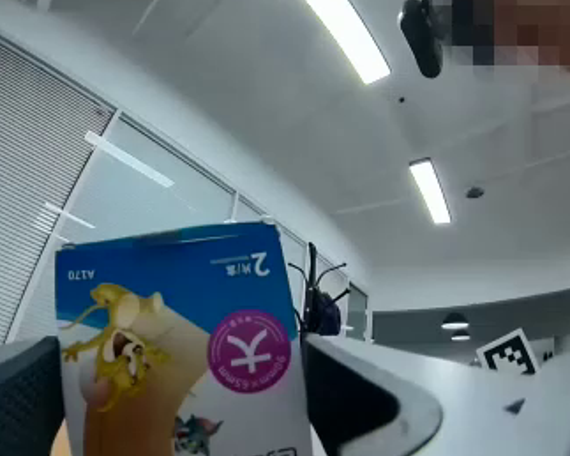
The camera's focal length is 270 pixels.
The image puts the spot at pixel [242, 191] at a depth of 2.13 meters.
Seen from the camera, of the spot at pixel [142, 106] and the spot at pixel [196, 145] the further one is the spot at pixel [196, 145].
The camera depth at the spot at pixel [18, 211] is 0.79 meters.
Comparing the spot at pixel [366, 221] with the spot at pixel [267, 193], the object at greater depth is the spot at pixel [366, 221].
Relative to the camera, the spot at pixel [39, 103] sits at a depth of 0.90 meters.
